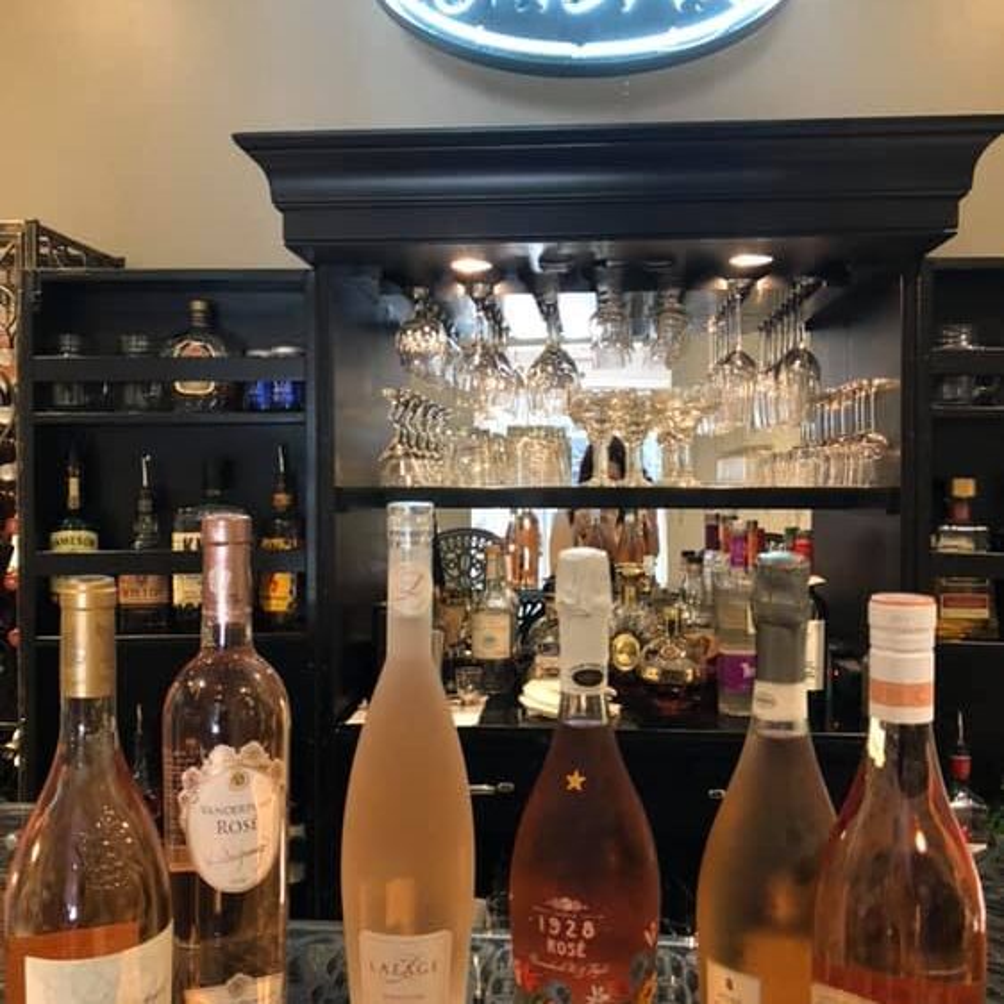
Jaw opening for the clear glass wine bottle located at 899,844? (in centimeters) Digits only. 7.3
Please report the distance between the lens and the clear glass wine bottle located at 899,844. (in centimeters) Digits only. 79.8
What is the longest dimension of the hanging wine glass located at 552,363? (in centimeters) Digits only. 19.2
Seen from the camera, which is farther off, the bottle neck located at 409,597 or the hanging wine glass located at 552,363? hanging wine glass
